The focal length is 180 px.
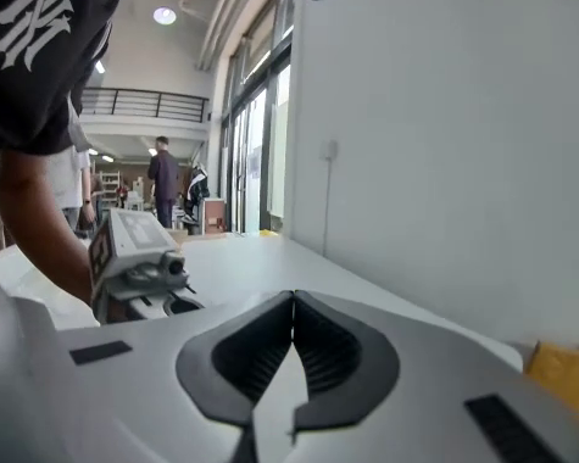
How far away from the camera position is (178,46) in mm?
3634

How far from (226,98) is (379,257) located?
5.491 m

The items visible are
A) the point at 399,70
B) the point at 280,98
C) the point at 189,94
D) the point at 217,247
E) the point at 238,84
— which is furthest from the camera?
the point at 189,94

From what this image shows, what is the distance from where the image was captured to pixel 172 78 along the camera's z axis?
157.20 inches

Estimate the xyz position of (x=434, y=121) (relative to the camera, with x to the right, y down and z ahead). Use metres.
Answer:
(0.465, -0.331, 0.426)

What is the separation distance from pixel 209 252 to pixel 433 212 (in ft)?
2.836

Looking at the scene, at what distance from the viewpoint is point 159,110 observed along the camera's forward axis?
13.668 feet

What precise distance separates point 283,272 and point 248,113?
3.144 m

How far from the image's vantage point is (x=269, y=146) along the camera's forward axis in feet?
7.100

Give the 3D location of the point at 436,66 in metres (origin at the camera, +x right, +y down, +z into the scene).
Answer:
(0.495, -0.518, 0.357)

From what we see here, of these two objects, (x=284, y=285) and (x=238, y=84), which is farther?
(x=238, y=84)

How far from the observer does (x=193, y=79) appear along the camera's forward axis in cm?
434.5

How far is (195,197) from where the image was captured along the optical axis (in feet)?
12.820

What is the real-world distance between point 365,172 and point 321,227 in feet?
1.246

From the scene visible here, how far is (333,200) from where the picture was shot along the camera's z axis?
0.882 meters

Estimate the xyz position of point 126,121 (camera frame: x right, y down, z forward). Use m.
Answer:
(-4.830, -3.021, 3.696)

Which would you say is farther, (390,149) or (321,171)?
(321,171)

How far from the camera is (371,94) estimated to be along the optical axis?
60.4 centimetres

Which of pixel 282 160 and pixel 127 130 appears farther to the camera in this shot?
pixel 127 130

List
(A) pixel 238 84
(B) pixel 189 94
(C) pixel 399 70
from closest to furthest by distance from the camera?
(C) pixel 399 70 → (A) pixel 238 84 → (B) pixel 189 94

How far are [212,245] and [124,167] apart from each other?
744.3 cm

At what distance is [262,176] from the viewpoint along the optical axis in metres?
2.274

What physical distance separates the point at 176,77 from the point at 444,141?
7103 millimetres
